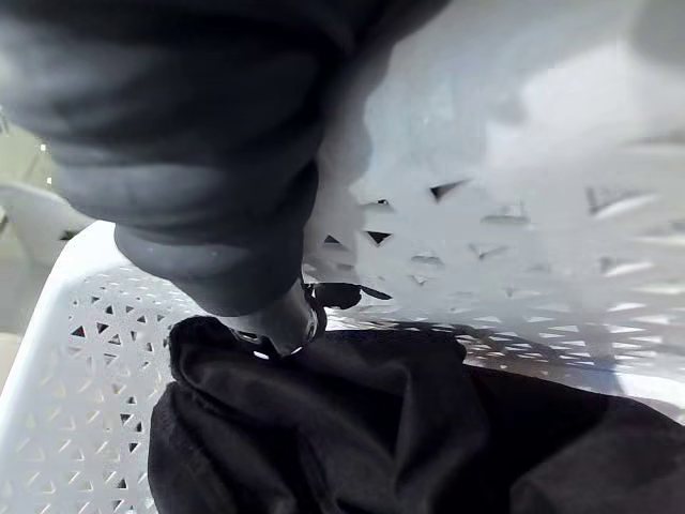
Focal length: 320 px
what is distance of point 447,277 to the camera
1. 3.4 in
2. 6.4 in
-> 1
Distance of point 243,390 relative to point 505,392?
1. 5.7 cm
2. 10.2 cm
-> 2
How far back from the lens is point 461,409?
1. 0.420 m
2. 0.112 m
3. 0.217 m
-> 2
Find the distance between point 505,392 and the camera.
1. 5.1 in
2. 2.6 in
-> 1
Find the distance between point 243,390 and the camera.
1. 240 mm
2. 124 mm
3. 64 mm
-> 2
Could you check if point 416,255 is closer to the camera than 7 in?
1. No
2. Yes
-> 2
